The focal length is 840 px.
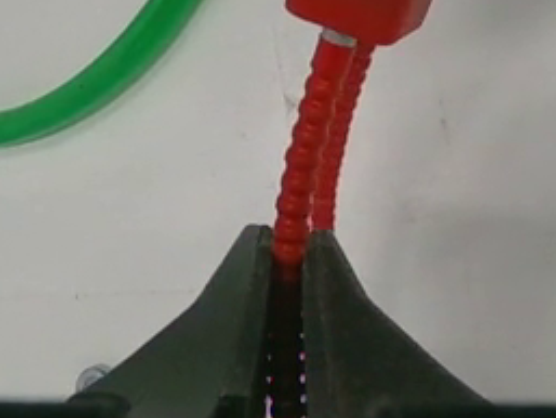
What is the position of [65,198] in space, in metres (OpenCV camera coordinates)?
(-0.074, -0.004, 0.299)

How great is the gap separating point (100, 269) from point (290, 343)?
7.05 inches

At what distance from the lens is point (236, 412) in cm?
7.3

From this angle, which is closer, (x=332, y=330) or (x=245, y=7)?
(x=332, y=330)

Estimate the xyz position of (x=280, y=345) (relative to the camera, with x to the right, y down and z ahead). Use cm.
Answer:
(0.0, 2.0, 12.6)

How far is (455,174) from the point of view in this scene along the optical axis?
21.1cm

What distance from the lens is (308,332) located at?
0.098m

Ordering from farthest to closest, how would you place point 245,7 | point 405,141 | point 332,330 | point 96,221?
point 96,221 → point 245,7 → point 405,141 → point 332,330

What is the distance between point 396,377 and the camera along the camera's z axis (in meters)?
0.084

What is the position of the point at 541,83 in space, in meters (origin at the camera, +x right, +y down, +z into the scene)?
(0.062, -0.030, 0.194)

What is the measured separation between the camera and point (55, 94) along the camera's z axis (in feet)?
0.928

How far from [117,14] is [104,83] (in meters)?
0.023

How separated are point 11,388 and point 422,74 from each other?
211mm

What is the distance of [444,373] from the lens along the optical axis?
85mm

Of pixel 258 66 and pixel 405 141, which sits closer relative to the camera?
pixel 405 141

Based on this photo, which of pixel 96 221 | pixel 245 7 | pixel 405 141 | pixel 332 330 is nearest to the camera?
pixel 332 330

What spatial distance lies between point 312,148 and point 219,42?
0.433 ft

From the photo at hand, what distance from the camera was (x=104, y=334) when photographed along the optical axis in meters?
0.297

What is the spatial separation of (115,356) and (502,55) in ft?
0.560

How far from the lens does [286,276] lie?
129 mm

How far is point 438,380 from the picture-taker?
0.279ft

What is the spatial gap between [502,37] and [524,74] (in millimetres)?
10
